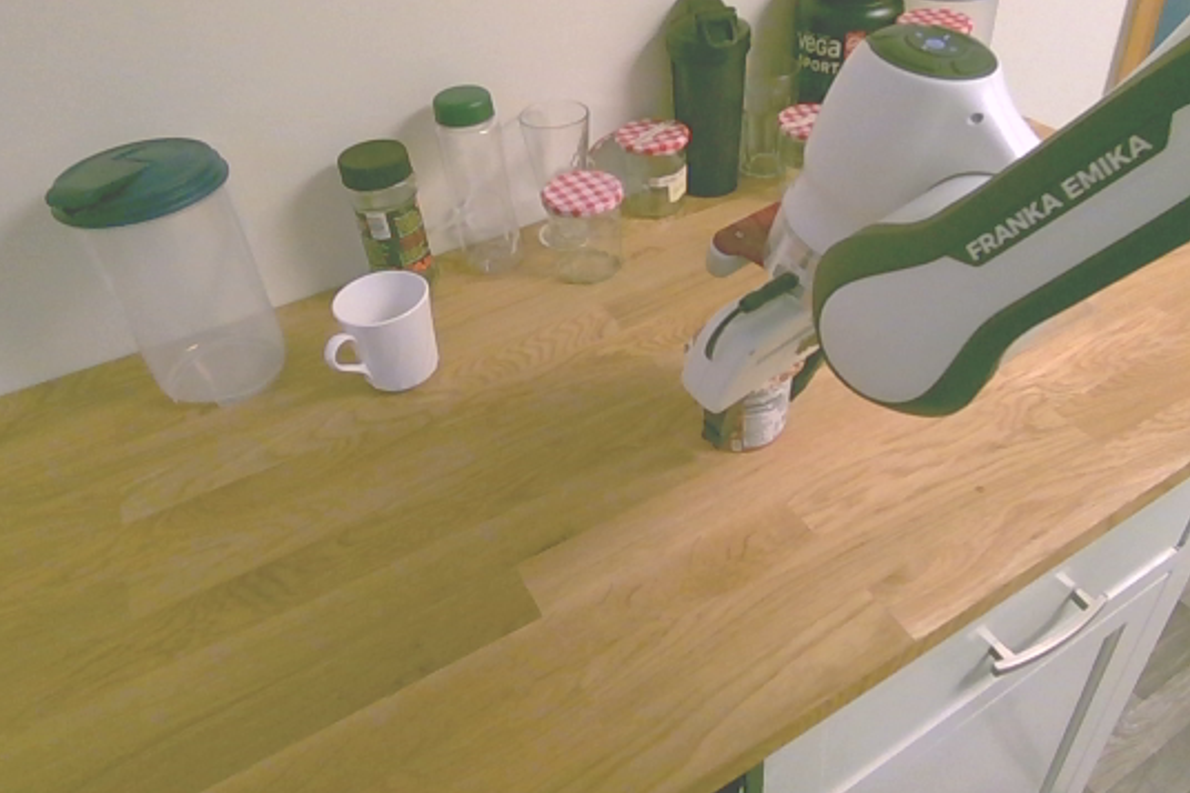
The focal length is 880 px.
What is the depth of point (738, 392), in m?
0.587
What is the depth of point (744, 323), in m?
0.547
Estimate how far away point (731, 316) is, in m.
0.533
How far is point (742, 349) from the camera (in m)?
0.544
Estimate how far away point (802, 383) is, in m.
0.722
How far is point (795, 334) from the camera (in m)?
0.597
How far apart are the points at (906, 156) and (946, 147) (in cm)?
2.1
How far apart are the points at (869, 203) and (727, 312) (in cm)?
11.4
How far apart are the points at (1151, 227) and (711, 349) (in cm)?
27.4
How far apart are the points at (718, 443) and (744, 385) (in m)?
0.112
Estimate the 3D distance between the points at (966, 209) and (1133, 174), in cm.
6.6
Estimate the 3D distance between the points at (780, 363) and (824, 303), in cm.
18.2
